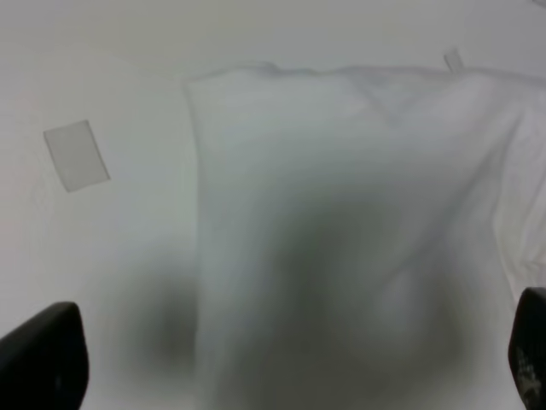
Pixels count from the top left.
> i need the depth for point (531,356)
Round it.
~10 cm
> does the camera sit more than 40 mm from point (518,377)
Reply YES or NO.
YES
